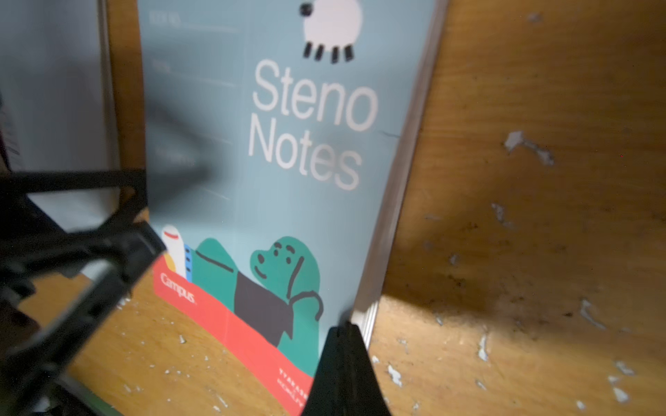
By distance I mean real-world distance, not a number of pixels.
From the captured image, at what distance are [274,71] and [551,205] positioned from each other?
0.110 metres

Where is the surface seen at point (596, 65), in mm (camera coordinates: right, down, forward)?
(75, -38, 67)

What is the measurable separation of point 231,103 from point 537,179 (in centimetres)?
12.2

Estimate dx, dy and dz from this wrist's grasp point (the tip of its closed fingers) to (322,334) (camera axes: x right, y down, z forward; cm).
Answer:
(-0.7, 0.9, 2.1)

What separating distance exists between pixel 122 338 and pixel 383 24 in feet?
1.077

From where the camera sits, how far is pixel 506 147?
0.260 ft

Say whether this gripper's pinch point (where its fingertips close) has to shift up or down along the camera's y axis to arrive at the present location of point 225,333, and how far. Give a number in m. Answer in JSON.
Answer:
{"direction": "down", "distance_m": 0.026}

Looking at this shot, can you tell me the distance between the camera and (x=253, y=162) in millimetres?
106

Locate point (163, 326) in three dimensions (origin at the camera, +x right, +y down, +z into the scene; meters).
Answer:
(-0.144, 0.094, 0.195)

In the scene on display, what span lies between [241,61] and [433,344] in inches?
5.58

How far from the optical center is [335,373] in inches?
2.69

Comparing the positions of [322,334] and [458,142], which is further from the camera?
[322,334]

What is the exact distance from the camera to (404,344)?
110 mm

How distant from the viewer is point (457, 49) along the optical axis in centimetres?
7.8

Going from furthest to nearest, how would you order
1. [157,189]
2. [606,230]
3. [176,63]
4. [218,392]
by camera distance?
[218,392] > [157,189] > [176,63] > [606,230]

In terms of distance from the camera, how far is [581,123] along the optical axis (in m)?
0.071

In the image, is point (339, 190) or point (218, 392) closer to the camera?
point (339, 190)

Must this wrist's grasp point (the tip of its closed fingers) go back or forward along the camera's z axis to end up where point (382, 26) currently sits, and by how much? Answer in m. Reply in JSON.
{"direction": "back", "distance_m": 0.017}

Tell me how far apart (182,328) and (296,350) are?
4.58 inches

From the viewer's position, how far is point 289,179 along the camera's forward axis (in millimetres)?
101

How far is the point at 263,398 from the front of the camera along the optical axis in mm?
162

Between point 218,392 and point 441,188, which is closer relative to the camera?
point 441,188

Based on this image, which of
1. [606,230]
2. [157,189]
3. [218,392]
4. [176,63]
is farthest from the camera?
[218,392]

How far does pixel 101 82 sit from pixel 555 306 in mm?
257

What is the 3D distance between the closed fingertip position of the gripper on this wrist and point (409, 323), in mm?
35

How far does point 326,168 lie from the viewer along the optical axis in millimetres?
94

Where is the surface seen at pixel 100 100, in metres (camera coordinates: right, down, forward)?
(-0.150, -0.063, 0.149)
